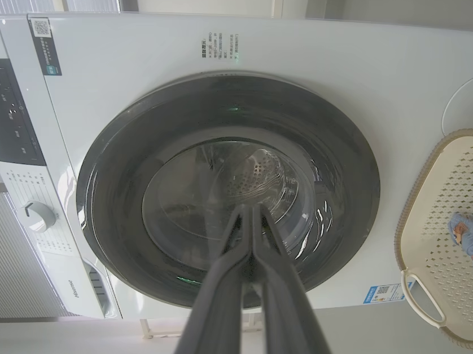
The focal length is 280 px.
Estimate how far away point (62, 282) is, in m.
0.530
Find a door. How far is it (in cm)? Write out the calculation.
Position in the image: (121, 178)
Opposite edges: (79, 207), (376, 164)
Size in pixels = √((376 − 79)² + (207 − 164)²) = 300 px
True size ≈ 43.5 cm
Depth = focal length × true size ÷ size in pixels = 280 × 43.5 ÷ 300 = 40.6 cm
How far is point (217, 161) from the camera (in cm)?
45.7
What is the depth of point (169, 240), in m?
0.511
